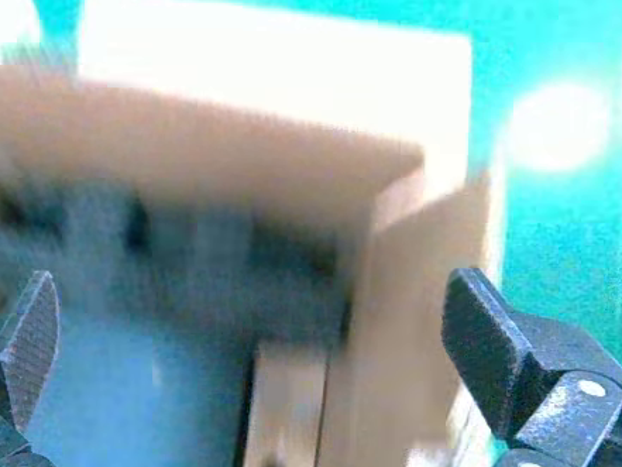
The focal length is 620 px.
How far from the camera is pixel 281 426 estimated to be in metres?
0.40

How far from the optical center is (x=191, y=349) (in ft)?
1.30

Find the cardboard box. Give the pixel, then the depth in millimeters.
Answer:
(281,445), 402 millimeters

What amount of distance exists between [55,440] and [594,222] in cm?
40.4

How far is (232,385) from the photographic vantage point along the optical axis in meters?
0.40

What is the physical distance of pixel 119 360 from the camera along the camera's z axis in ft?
1.27

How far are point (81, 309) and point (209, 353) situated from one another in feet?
0.29

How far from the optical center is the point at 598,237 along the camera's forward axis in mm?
476

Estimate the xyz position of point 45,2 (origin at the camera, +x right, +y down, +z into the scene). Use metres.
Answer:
(-0.186, -0.163, 0.411)

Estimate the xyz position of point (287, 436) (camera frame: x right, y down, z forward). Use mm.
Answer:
(-17, 134, 403)

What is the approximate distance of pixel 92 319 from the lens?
0.38 meters

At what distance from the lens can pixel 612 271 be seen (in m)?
0.48

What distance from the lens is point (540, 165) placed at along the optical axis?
47.3 cm
